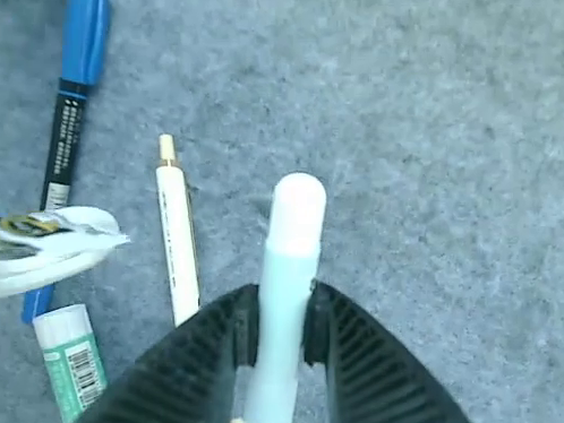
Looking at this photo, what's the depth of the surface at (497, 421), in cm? The estimated depth of the surface at (497, 421) from the camera is 20.0 centimetres.
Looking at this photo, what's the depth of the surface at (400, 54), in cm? The estimated depth of the surface at (400, 54) from the camera is 19.7 centimetres.
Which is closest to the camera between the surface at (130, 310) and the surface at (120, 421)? Measured from the camera, the closer of the surface at (130, 310) and the surface at (120, 421) is the surface at (120, 421).
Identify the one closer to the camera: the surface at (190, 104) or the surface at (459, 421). In the depth comparison of the surface at (190, 104) and the surface at (459, 421), the closer one is the surface at (459, 421).
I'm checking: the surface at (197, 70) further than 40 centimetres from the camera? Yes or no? No.
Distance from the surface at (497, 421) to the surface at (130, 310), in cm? In the real scene, the surface at (130, 310) and the surface at (497, 421) are separated by 15.5 centimetres, point to point.
